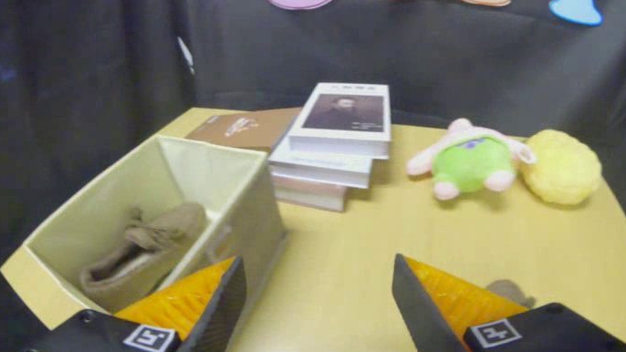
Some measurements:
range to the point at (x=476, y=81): 68.8 cm
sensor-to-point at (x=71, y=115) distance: 61.2 cm
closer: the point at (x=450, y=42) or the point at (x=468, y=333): the point at (x=468, y=333)
